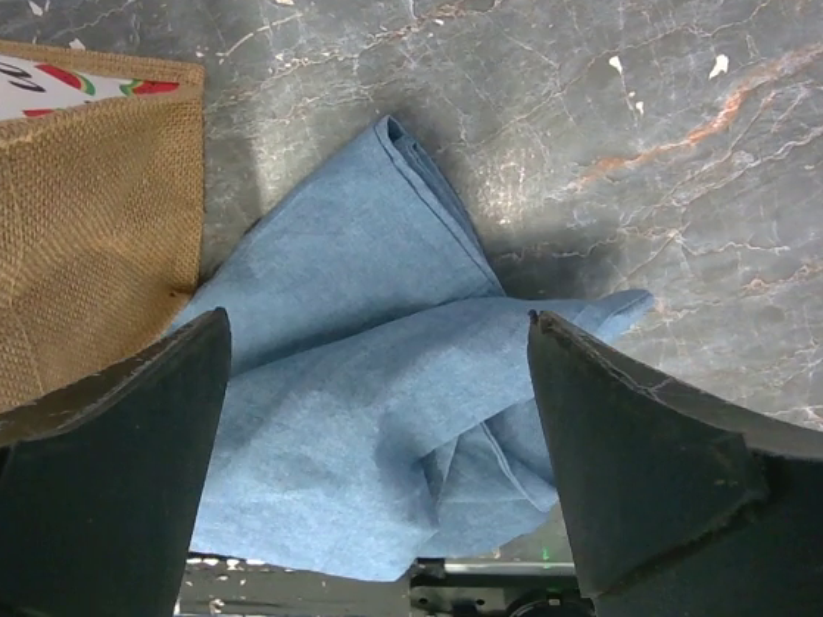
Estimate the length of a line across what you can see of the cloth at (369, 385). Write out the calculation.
True size: about 22.8 cm
Edge pixels: (212, 278), (549, 508)
Size in pixels = sqrt((549 - 212)^2 + (508 - 278)^2) = 408 px
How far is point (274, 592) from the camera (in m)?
0.43
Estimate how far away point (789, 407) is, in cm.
33.3
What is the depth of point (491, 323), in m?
0.26
